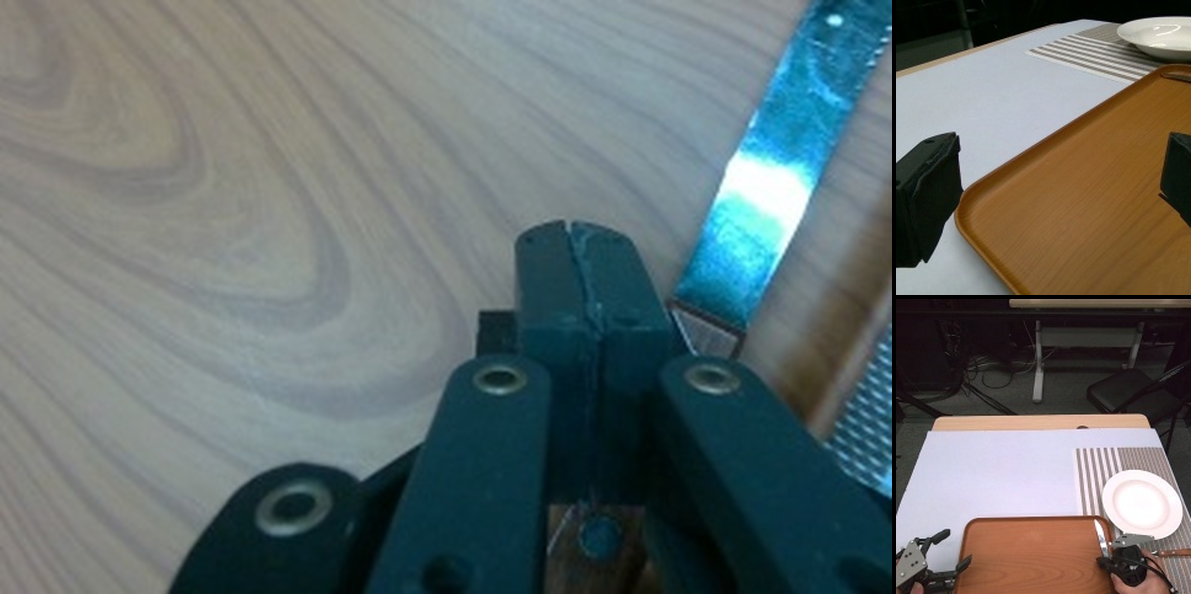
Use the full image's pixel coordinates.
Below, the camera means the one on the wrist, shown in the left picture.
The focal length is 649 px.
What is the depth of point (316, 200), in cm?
12.9
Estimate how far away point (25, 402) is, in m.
0.129
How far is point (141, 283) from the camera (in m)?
0.131
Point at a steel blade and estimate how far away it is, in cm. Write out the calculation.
Location: (789, 132)
Opposite edges: (771, 80), (846, 116)
Apparent size = √((846 - 771)² + (116 - 80)²) = 83 px
True size ≈ 1.4 cm
Depth = focal length · true size / apparent size = 649 · 1.4 / 83 = 10.9 cm
